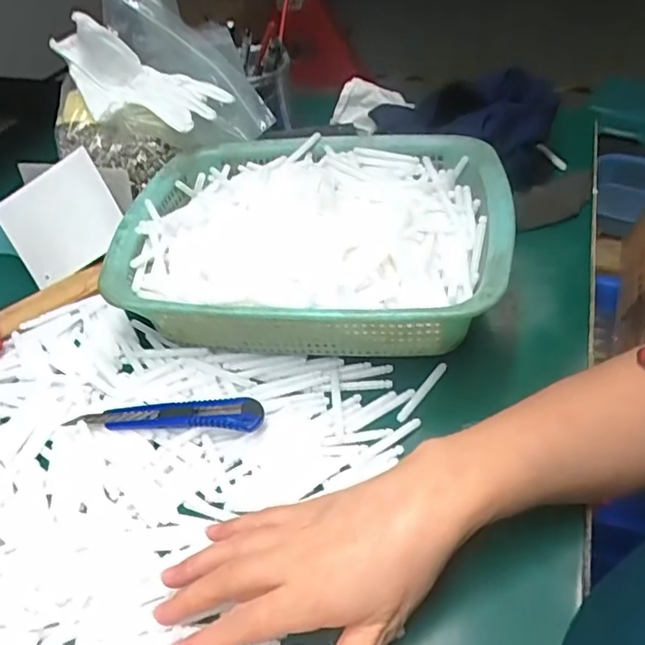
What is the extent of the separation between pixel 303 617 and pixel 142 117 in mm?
411

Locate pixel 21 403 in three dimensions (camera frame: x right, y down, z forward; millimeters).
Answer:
(-222, 60, 425)

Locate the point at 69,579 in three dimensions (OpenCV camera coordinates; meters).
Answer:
(-0.148, 0.150, 0.335)

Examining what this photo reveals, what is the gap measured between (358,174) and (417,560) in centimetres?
29.5

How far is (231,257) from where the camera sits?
0.417 metres

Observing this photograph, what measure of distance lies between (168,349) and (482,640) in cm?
28.7

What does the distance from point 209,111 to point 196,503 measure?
319 mm

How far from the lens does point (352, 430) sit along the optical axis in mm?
393

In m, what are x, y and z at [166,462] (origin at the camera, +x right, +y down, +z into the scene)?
(-0.104, 0.093, 0.383)

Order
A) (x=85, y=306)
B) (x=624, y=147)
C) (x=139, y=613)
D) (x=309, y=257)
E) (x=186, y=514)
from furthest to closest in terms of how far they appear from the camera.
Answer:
(x=624, y=147) > (x=85, y=306) > (x=309, y=257) > (x=186, y=514) > (x=139, y=613)

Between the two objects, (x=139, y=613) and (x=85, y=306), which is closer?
(x=139, y=613)

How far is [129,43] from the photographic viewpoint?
1.705 ft

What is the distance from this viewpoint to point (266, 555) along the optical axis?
0.978 feet

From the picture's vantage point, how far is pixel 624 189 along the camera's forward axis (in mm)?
1349

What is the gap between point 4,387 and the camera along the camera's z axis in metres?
0.431

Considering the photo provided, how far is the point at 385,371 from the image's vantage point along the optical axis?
42.1cm

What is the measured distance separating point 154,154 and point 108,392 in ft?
0.698

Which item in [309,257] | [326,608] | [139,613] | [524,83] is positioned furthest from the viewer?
[524,83]

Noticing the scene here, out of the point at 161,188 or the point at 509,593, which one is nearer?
the point at 509,593

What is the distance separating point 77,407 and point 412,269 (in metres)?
0.265

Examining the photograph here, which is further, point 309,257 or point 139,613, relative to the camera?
point 309,257

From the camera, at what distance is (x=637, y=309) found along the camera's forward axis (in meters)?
0.654

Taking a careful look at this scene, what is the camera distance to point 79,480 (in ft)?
1.243
